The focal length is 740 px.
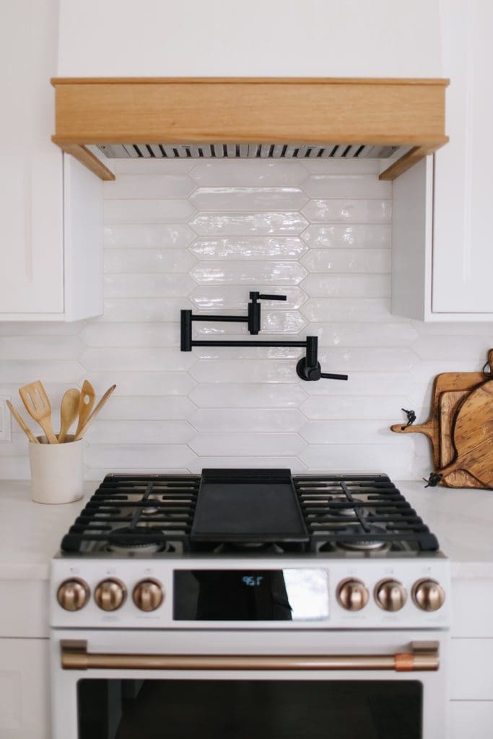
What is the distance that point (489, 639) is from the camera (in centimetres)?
160

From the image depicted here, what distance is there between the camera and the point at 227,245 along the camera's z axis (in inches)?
84.8

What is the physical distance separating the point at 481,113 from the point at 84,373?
1288 mm

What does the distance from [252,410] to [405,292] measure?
0.57 m

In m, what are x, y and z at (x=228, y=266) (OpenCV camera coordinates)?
(-0.05, -0.30, 2.16)

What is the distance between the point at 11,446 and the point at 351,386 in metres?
1.03

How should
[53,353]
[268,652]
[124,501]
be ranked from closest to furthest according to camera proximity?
[268,652] < [124,501] < [53,353]

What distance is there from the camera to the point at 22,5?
1.73 metres

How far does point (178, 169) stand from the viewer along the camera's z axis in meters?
2.13

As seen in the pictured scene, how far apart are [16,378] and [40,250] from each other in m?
0.55

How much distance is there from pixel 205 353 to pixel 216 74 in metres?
0.81

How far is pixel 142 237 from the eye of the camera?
7.06 feet

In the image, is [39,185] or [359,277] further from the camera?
[359,277]

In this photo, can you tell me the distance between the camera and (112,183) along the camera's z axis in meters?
2.13

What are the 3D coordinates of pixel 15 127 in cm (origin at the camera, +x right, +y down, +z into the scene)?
(-55, -57, 174)

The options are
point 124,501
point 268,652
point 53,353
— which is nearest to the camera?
point 268,652

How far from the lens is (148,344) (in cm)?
218

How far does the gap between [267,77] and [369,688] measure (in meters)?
1.34

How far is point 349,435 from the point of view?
7.22 feet

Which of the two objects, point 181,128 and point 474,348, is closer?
point 181,128

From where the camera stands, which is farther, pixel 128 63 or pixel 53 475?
pixel 53 475

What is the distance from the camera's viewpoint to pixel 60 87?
1635 mm

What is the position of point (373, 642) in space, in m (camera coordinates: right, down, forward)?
(0.27, 0.57, 1.55)
